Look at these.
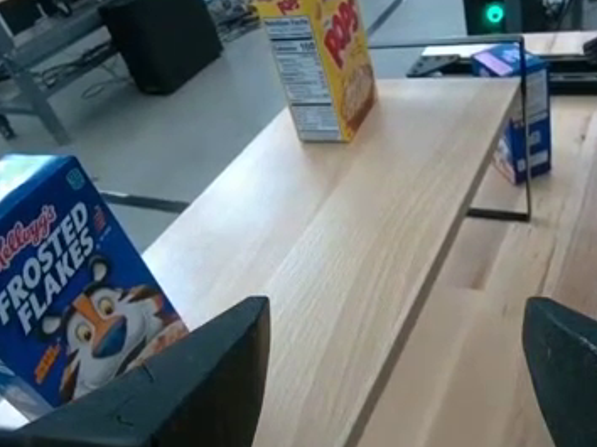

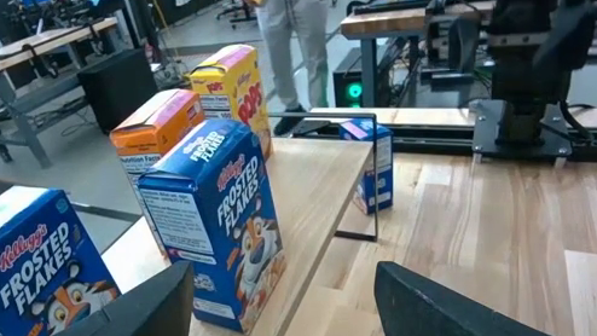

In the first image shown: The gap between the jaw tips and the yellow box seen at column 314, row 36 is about 0.291 m.
